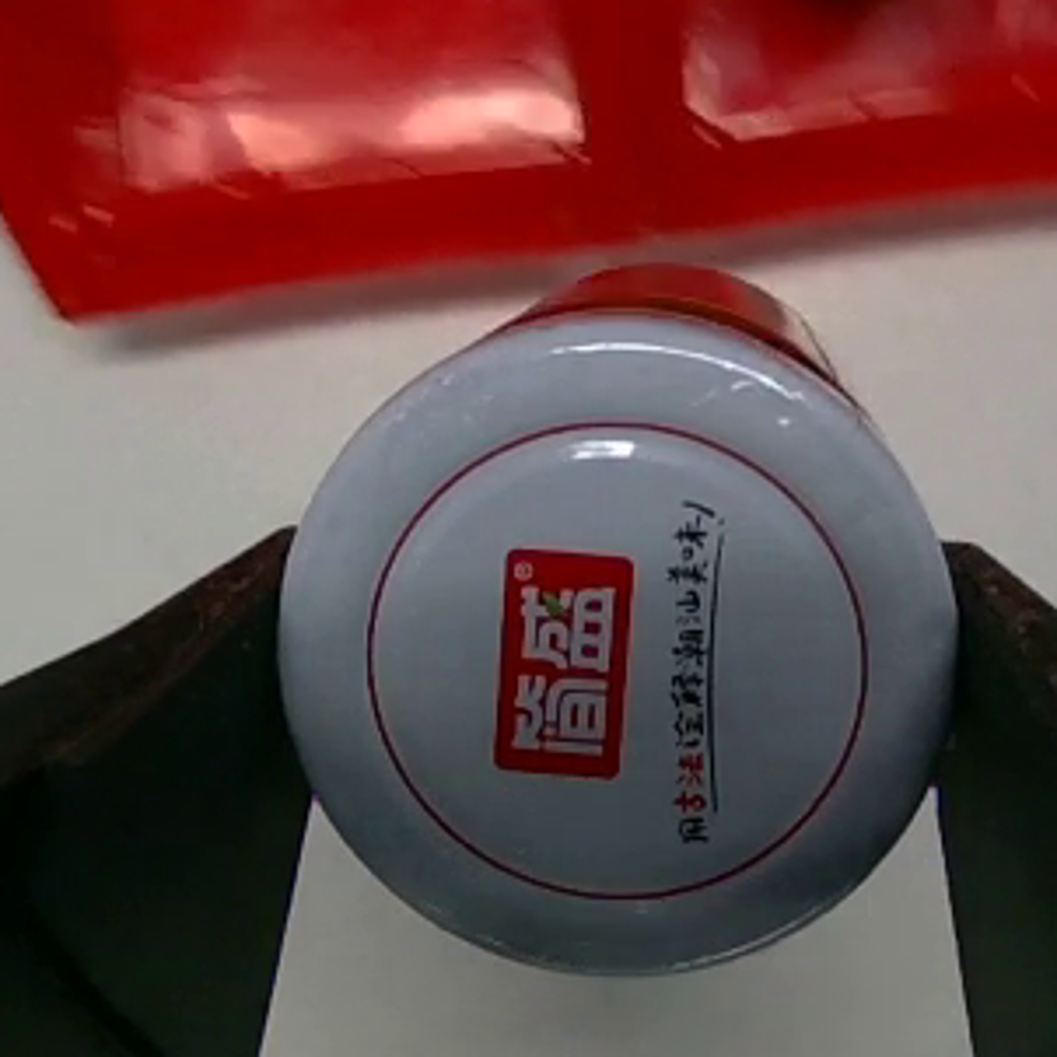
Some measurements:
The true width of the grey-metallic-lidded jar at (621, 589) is 5.9 cm.
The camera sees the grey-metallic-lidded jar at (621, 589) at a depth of 11.7 cm.
